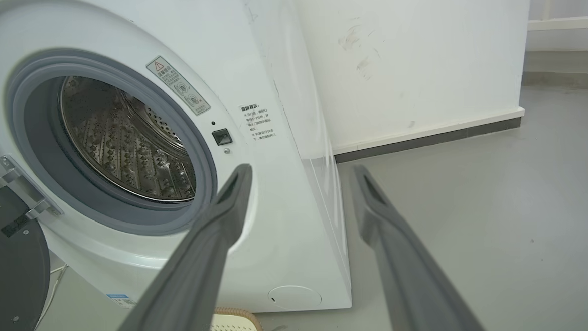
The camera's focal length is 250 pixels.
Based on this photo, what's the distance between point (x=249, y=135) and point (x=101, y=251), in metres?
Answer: 0.461 m.
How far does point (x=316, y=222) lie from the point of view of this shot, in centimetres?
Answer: 39.8 cm.
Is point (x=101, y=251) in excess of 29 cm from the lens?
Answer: Yep.
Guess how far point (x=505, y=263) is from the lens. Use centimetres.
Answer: 53.8 cm.
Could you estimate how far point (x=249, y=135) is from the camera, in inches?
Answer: 12.3 in.
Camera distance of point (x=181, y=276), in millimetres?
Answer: 64 mm.
